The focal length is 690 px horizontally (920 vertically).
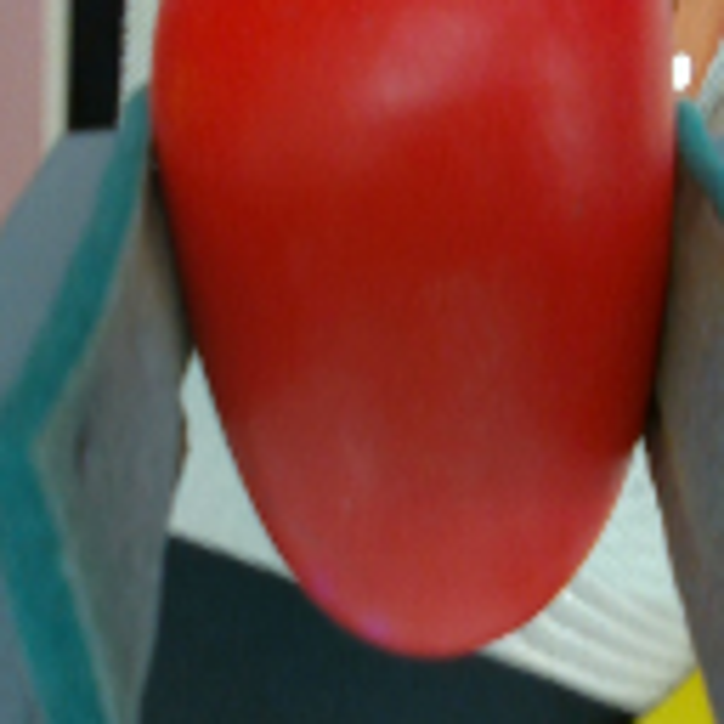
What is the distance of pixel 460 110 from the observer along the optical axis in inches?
2.10

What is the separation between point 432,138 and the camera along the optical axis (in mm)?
54

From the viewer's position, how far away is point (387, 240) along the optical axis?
57mm

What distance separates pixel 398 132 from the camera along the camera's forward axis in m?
0.054

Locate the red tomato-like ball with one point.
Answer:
(427,313)

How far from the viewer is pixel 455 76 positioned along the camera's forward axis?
2.08 inches
